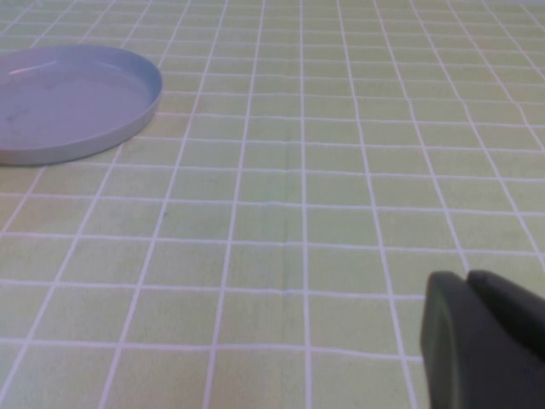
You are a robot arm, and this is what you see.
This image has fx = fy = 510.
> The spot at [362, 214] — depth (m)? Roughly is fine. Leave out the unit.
0.36
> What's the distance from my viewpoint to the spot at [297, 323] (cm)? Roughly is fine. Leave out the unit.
28
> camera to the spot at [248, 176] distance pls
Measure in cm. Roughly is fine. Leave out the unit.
38
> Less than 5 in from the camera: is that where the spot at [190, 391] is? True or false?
false
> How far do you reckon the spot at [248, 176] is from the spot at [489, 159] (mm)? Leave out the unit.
198
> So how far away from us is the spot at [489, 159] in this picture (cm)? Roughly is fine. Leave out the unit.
42
